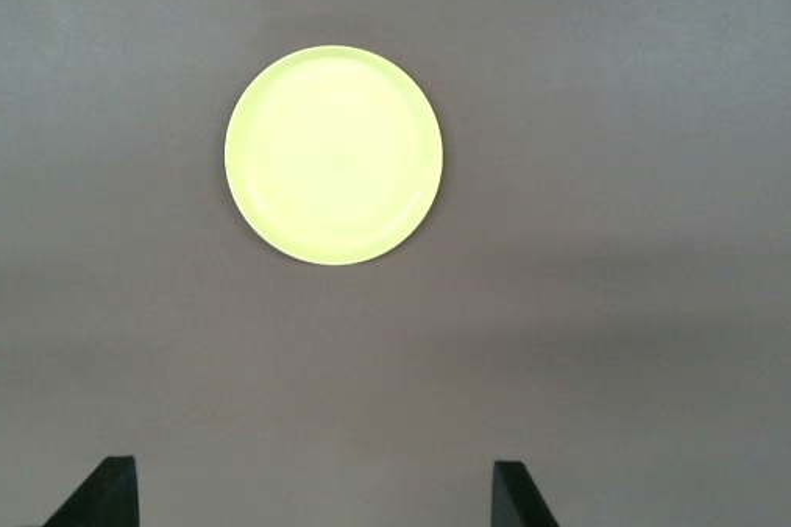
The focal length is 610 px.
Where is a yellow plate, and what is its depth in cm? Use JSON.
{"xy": [334, 152], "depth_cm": 52.6}
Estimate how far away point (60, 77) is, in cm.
51.8
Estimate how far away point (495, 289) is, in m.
0.561
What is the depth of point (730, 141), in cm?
53.4
